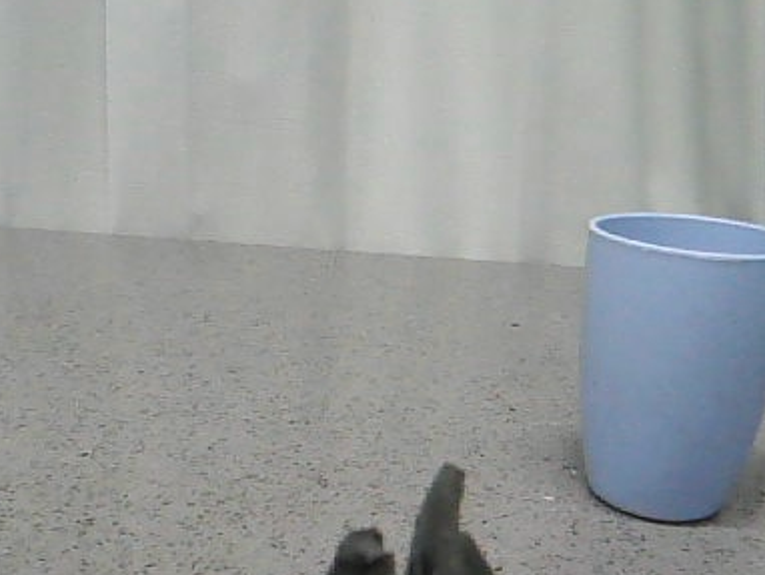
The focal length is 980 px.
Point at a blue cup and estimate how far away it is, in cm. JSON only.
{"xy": [687, 363], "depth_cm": 34.0}
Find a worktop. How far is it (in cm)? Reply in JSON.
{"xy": [77, 465], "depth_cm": 38.4}
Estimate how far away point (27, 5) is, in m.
0.710
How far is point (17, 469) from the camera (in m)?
0.376
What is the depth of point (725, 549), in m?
0.356
